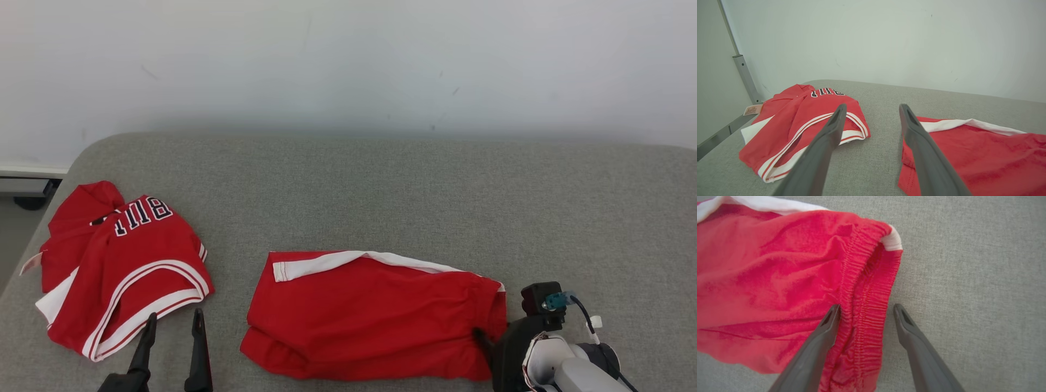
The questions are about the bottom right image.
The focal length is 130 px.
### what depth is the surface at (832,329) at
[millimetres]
84

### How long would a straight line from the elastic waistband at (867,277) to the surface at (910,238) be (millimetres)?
51

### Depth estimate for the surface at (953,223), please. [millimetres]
113

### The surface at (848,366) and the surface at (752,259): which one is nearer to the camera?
surface at (848,366)

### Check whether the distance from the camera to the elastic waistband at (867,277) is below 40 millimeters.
no

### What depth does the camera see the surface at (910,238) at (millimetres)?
113

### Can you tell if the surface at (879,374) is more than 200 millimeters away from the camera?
no

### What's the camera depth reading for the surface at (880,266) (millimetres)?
102

